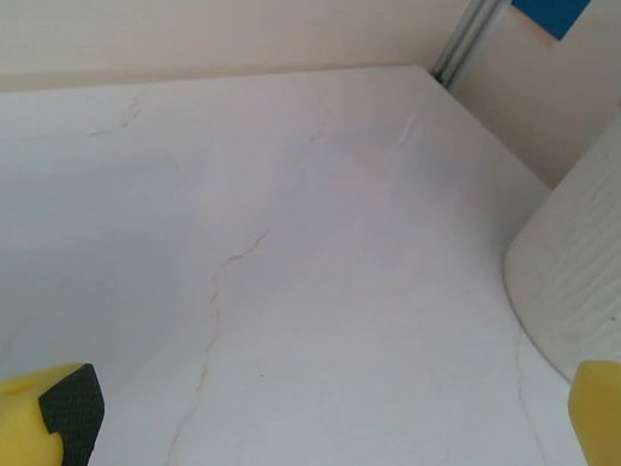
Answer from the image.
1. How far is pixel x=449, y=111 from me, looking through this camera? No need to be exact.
Estimated at 66cm.
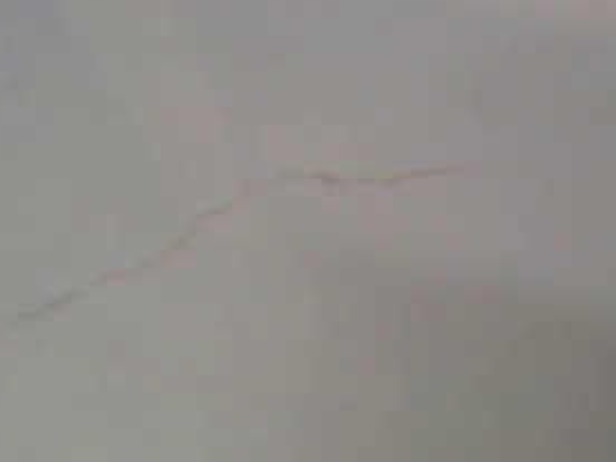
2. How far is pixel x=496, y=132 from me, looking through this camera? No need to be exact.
Estimated at 30cm.
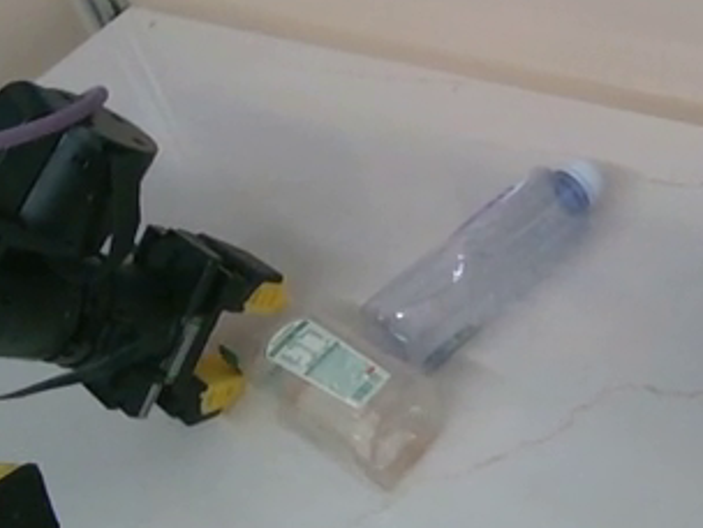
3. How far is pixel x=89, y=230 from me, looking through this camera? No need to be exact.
Estimated at 44cm.
